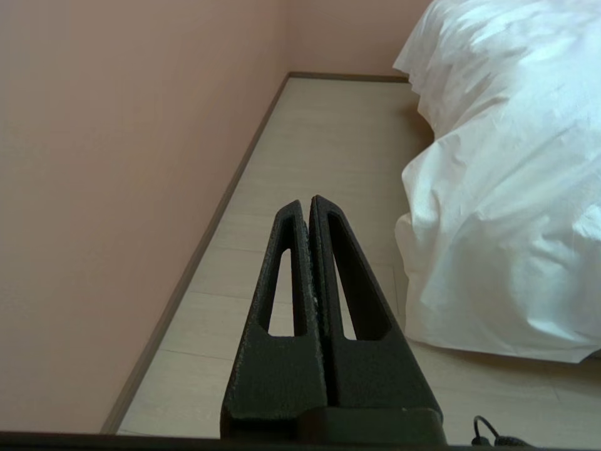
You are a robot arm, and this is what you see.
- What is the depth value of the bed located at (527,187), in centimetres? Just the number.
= 67.4
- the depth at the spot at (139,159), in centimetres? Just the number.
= 79.0
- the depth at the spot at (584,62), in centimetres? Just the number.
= 73.3
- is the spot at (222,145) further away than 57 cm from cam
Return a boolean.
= true
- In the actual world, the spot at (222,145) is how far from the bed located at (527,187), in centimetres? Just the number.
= 97.4
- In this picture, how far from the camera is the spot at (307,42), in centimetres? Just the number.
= 291.5
